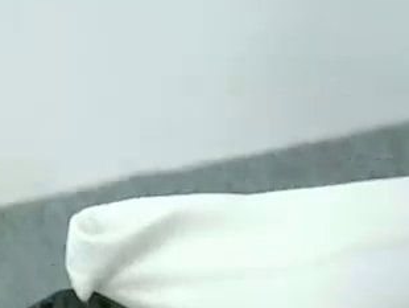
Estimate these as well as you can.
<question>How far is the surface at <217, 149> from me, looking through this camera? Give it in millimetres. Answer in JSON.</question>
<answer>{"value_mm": 501}</answer>
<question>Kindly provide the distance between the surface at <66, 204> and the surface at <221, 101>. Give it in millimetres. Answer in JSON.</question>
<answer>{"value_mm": 159}</answer>
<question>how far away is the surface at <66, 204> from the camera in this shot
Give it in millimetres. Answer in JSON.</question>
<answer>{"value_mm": 504}</answer>
